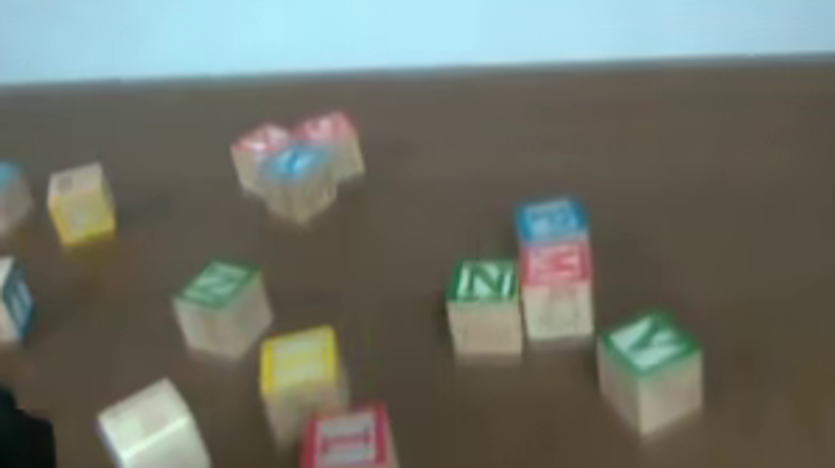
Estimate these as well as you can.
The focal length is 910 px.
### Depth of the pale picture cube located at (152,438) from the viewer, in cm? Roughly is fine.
about 35 cm

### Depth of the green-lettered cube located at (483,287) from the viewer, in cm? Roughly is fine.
about 40 cm

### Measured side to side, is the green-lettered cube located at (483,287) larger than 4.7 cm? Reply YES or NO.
NO

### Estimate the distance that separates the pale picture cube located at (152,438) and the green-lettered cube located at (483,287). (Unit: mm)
about 146 mm

